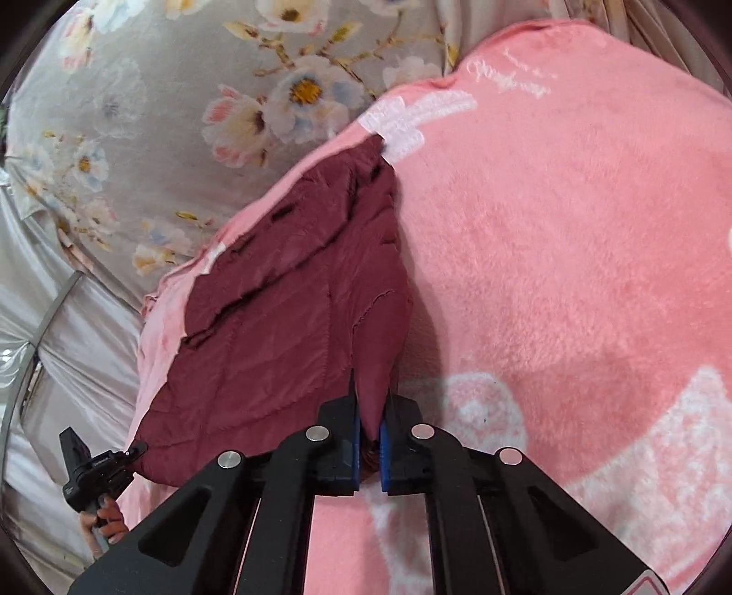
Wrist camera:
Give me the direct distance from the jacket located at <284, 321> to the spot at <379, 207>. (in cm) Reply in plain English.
It comes to 14.7 centimeters.
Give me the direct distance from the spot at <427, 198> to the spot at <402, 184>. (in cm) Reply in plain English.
It comes to 6.2 centimeters.
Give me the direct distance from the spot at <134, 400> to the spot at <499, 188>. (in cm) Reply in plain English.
It comes to 108.1 centimeters.
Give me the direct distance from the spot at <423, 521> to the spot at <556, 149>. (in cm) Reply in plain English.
It comes to 30.0 centimeters.
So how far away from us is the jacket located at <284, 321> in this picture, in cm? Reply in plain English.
That's 26.8 centimeters.
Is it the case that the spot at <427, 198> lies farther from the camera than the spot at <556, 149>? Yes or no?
Yes.
